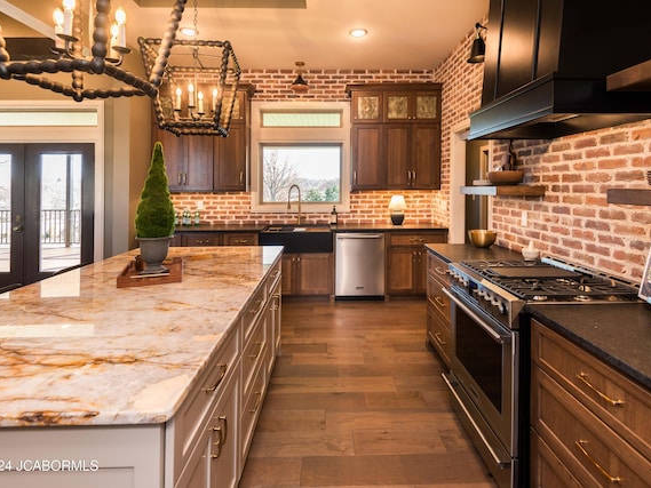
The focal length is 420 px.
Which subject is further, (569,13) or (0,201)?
(0,201)

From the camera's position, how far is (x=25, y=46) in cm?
320

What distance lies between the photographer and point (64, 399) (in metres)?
0.93

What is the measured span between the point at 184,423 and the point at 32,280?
5.81 meters

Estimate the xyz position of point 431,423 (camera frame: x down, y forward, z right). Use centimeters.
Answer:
(106, 244, 63)

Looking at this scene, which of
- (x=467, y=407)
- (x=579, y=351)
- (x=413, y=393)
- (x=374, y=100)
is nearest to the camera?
(x=579, y=351)

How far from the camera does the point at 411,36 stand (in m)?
4.41

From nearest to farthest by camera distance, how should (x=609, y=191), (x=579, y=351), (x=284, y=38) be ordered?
(x=579, y=351)
(x=609, y=191)
(x=284, y=38)

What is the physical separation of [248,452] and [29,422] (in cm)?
147

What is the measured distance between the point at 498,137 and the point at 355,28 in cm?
222

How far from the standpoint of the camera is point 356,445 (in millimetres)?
2239

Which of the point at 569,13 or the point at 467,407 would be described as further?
the point at 467,407

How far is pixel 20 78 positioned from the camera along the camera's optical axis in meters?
1.51

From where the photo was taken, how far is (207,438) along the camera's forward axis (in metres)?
1.27

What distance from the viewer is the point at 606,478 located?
120 centimetres

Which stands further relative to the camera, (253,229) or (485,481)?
(253,229)

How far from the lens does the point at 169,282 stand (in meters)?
2.16

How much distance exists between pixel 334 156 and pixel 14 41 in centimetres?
363

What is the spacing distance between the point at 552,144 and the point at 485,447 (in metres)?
1.92

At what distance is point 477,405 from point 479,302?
54 cm

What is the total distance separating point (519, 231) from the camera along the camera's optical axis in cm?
314

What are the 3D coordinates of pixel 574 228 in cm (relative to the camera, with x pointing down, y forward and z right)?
(-9, 242, 147)

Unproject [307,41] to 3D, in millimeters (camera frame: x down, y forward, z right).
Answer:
(-2220, 4585, -198)
